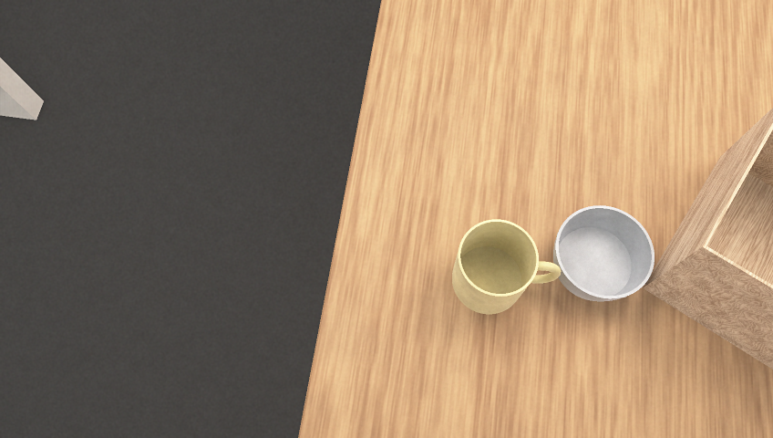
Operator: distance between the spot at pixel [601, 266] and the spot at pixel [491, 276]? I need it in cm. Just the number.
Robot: 13.6
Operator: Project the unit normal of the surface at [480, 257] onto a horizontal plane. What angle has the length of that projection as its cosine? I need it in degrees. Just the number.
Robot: 90
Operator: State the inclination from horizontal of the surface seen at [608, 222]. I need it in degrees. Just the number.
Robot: 78
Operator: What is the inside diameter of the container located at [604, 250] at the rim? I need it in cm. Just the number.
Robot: 10.7
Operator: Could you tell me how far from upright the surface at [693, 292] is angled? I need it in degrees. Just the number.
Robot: 0
